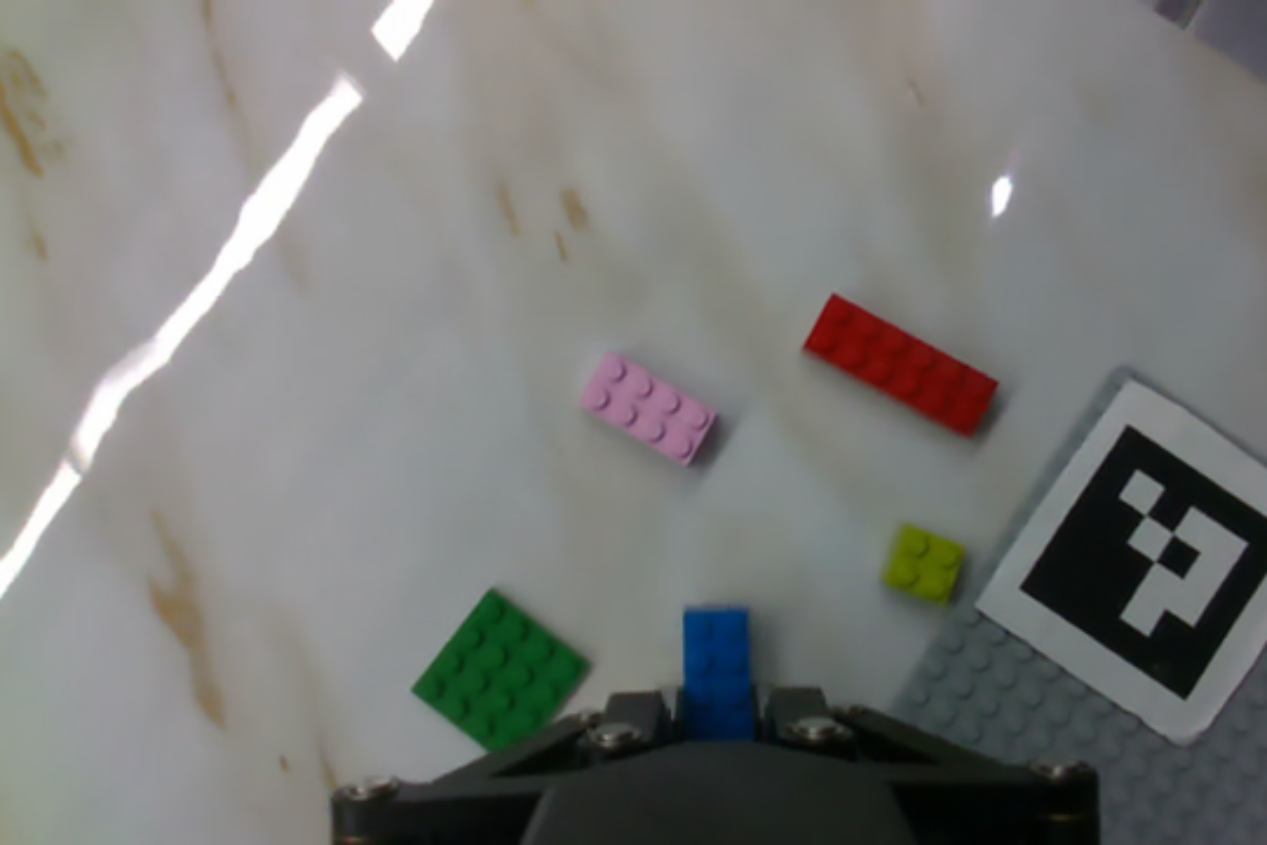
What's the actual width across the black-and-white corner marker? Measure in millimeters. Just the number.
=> 65
